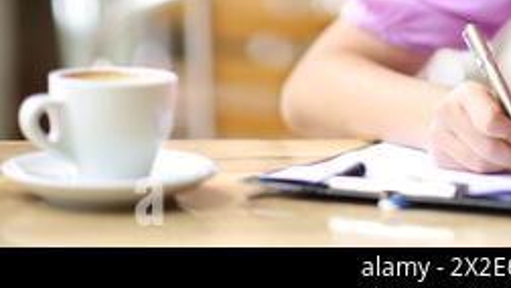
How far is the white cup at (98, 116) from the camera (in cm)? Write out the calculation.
Edges: (17, 122), (172, 122)
Actual span ≈ 10.9 cm
Span in pixels = 172 - 17 = 155 px
Focal length ≈ 3190 px
Distance from the camera = focal length × actual span / span in pixels = 3190 × 10.9 / 155 = 224.3 cm
